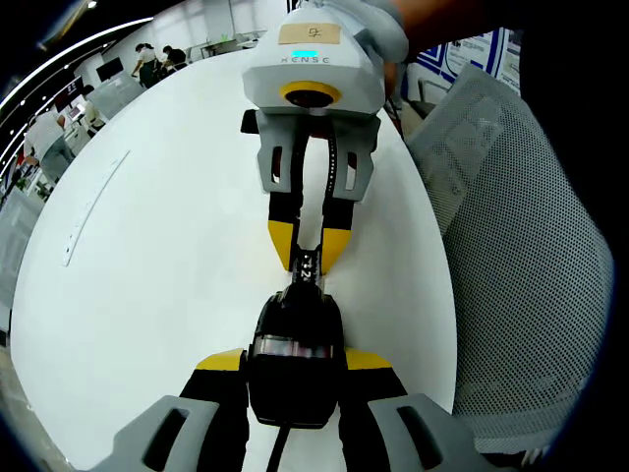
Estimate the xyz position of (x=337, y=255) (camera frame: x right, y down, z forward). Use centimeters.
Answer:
(2.8, 0.5, 16.5)

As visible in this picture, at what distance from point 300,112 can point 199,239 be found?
0.536 feet

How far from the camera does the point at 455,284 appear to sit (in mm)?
185

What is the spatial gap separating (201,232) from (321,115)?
0.17m

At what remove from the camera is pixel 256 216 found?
0.22m

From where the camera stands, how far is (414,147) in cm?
27.7

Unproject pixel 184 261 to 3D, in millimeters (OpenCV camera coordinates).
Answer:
(-126, 13, 197)

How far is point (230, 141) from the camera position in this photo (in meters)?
0.29

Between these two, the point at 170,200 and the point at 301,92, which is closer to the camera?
the point at 301,92

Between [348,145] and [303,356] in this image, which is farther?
[348,145]

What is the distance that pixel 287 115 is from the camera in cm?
13.1

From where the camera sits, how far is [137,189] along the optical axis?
0.850ft

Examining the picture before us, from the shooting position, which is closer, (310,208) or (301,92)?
(301,92)

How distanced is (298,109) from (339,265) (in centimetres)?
13.6

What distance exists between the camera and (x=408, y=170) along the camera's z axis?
0.25 meters

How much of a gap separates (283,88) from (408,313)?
0.19 m

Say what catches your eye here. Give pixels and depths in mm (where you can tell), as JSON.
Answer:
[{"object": "grey mesh chair", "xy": [521, 256]}, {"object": "case", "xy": [296, 335], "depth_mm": 86}]

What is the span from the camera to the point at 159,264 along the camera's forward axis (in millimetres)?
196
